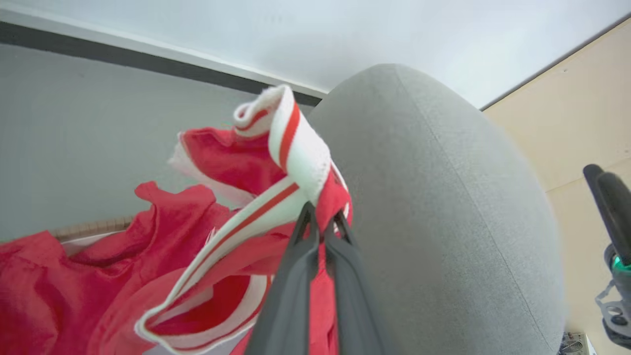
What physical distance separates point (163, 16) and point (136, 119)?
18.6 cm

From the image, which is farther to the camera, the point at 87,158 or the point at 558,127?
the point at 558,127

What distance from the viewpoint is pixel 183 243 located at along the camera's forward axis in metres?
0.24

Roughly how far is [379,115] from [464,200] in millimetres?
180

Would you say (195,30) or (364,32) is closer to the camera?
(195,30)

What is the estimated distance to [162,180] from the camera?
0.41 m

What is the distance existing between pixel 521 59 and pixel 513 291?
1.21 metres

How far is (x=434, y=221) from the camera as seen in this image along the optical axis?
0.34m

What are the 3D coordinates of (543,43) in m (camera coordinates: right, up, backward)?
(0.967, 0.615, -0.959)

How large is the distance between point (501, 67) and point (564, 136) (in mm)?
528

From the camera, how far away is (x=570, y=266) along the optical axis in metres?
1.22

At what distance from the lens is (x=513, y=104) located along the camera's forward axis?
1.25m

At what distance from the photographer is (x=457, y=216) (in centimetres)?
33.0

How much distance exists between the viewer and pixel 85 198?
12.91 inches

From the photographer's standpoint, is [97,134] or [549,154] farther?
[549,154]

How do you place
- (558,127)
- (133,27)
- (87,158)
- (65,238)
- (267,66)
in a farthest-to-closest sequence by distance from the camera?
(558,127)
(267,66)
(133,27)
(87,158)
(65,238)

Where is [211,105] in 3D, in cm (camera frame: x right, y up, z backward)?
(-23.7, 18.9, -54.3)

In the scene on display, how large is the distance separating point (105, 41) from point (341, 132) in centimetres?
43.2

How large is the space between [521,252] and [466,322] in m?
0.12

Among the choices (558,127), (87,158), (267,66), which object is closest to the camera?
(87,158)

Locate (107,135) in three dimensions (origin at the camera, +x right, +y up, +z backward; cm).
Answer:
(-34.2, 8.7, -38.3)

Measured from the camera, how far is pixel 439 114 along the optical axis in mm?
380

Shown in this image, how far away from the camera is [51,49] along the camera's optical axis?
36.9cm
